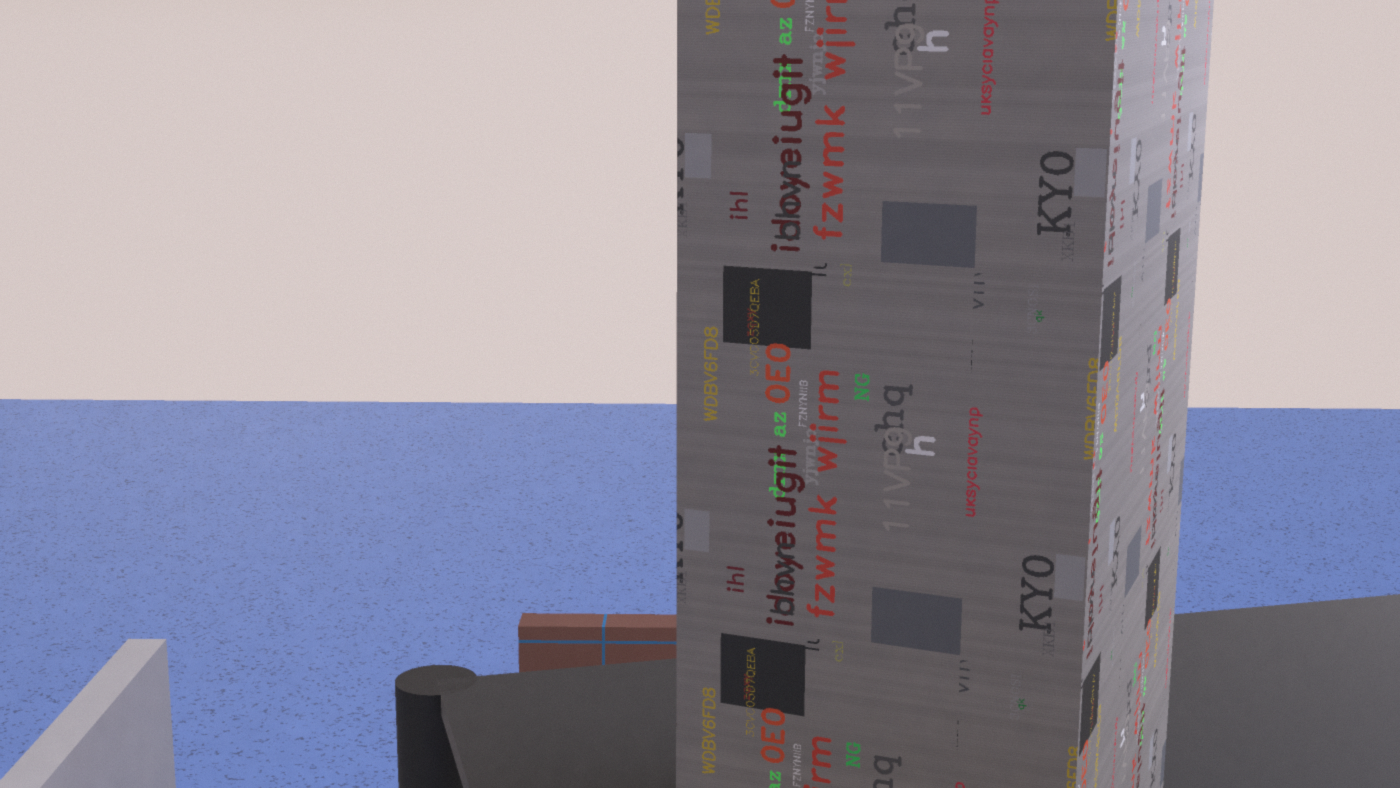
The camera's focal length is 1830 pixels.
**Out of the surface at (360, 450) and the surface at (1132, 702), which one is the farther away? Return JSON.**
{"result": "surface at (360, 450)"}

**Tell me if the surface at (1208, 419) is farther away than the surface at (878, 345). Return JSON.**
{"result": true}

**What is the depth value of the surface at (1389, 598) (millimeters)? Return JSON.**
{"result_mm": 499}

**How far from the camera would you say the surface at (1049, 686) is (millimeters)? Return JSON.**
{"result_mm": 272}

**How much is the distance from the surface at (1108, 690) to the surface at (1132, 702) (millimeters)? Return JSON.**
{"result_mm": 29}

